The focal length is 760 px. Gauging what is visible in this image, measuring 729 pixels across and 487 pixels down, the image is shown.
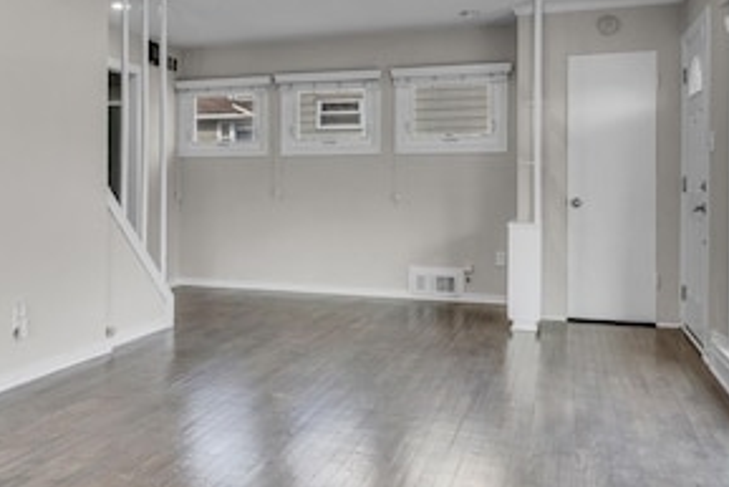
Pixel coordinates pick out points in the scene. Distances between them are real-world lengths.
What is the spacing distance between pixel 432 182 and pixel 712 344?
9.34ft

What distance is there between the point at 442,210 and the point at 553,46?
66.9 inches

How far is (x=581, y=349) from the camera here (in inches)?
207

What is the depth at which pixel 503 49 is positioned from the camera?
6.80m

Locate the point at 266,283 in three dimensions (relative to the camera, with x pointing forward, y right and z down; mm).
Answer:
(7454, -1000, 387)

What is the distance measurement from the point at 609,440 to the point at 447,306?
11.1 feet

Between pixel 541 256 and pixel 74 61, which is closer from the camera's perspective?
pixel 74 61

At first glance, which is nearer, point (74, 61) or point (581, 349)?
point (74, 61)

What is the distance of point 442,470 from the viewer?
9.70ft

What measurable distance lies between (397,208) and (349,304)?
102 cm

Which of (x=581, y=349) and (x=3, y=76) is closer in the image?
(x=3, y=76)

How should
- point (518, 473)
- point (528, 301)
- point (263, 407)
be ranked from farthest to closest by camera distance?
1. point (528, 301)
2. point (263, 407)
3. point (518, 473)

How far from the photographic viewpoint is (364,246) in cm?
720

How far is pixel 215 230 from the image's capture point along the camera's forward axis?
7.51 m

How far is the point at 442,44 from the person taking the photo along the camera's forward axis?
273 inches

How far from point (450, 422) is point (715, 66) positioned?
2.69 m

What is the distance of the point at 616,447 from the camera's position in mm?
3341

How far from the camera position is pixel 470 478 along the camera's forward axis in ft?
9.51

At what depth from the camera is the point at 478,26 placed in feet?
22.4

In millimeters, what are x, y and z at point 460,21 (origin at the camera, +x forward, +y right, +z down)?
(6719, 795, -1947)

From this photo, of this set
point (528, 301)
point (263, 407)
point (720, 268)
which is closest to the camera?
point (263, 407)

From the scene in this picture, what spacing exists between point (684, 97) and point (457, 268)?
2.28 m

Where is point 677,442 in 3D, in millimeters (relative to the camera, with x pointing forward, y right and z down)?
(3450, 1236, 798)
